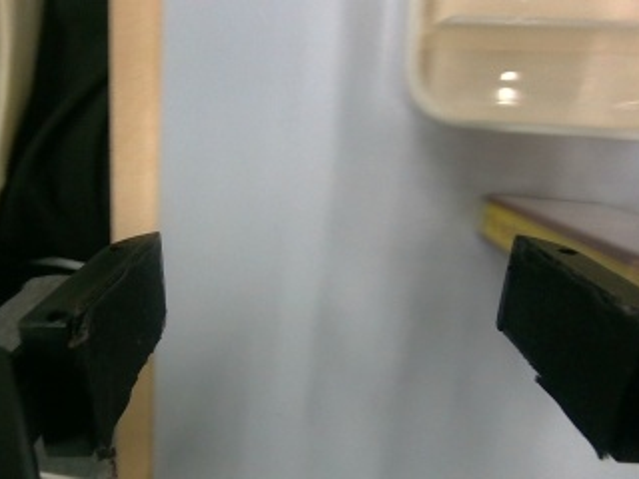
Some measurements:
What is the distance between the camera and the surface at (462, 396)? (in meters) 0.260 m.
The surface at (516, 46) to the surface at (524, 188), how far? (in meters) 0.069 m.
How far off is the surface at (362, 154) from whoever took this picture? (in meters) 0.227 m.
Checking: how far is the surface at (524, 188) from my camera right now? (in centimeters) 23.1 cm.
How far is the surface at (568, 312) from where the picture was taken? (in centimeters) 8.0 cm.
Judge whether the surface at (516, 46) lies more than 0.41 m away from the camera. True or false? False.
